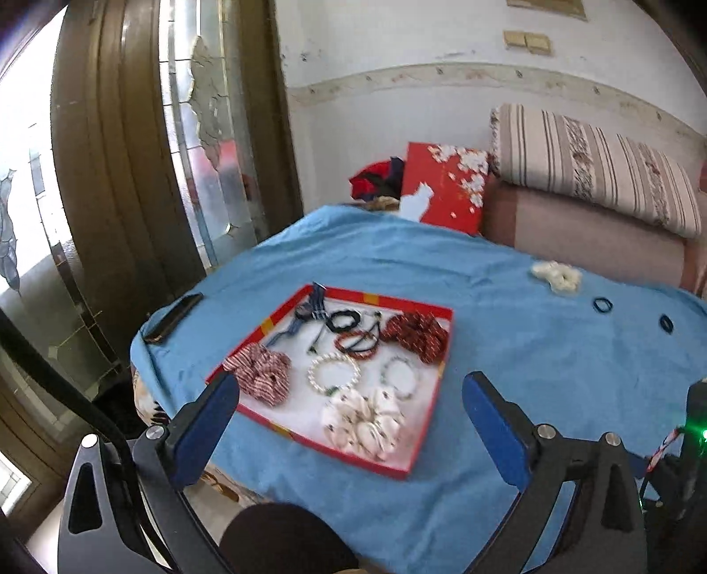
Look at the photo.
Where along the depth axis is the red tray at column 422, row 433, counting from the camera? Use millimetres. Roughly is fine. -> 240
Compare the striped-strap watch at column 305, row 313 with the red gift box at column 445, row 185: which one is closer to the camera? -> striped-strap watch
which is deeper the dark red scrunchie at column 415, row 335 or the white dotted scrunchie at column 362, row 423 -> dark red scrunchie
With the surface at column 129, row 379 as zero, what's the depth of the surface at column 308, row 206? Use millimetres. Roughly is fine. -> 865
